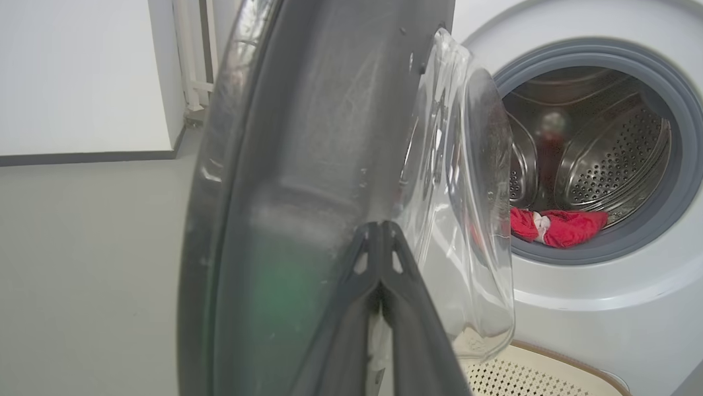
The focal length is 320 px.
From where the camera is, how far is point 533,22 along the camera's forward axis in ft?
1.327

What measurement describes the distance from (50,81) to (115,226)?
0.798 metres

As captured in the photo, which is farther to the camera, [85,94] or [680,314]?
[85,94]

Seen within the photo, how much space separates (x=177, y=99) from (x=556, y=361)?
6.277 feet

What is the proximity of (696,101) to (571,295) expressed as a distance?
33.4 cm

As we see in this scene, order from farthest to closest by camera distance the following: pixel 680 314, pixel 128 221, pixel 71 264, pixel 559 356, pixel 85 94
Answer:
1. pixel 85 94
2. pixel 128 221
3. pixel 71 264
4. pixel 559 356
5. pixel 680 314

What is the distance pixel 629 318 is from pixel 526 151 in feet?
1.461

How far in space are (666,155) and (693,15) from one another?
18.5cm

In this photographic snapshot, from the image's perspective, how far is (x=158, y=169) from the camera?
60.23 inches

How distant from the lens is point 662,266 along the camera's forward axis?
0.428 m

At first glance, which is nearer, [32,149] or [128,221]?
[128,221]

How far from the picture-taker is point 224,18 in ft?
5.272

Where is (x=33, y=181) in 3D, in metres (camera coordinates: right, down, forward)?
(-1.283, -0.067, 1.349)

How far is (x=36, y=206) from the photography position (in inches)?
46.11

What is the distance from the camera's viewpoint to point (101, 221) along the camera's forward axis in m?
1.114

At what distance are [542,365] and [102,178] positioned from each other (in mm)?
1687

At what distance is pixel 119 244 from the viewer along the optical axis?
100.8cm

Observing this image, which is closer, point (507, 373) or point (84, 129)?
point (507, 373)

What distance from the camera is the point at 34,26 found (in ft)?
4.184

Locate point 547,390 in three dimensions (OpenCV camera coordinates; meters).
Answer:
(0.365, 0.360, 0.555)

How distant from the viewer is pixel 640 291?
0.450 meters

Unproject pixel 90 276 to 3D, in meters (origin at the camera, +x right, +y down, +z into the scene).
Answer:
(-0.684, 0.205, 0.877)

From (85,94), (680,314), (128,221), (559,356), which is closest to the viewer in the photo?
(680,314)
